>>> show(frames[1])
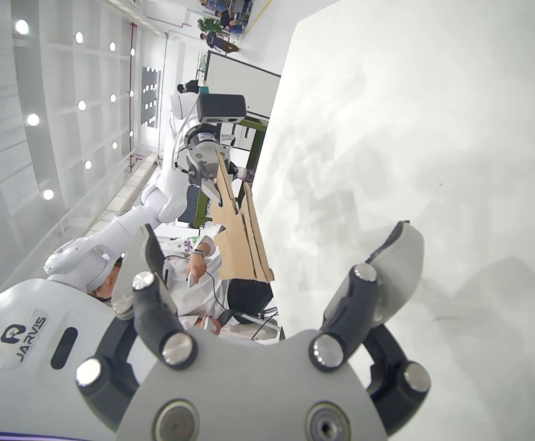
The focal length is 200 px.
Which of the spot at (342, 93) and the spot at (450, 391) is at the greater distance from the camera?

The spot at (342, 93).

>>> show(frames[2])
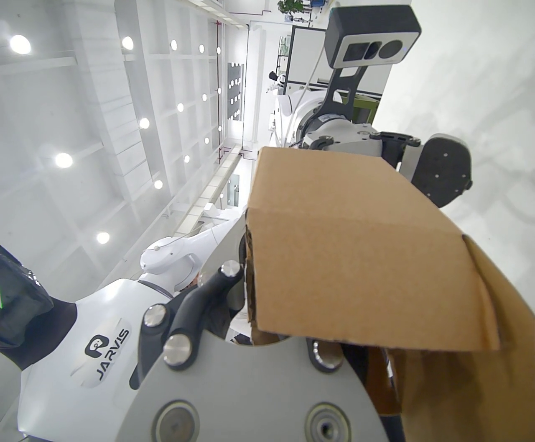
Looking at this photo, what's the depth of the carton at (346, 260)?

~0.060 m.

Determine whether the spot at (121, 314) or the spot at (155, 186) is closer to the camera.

The spot at (121, 314).

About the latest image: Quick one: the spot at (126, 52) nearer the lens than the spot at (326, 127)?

No.

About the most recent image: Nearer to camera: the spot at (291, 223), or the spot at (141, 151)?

The spot at (291, 223).

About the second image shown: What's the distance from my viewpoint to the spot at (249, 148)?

~6.291 m.

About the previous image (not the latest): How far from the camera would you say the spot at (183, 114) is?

~0.372 m.

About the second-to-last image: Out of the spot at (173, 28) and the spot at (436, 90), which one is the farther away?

The spot at (173, 28).

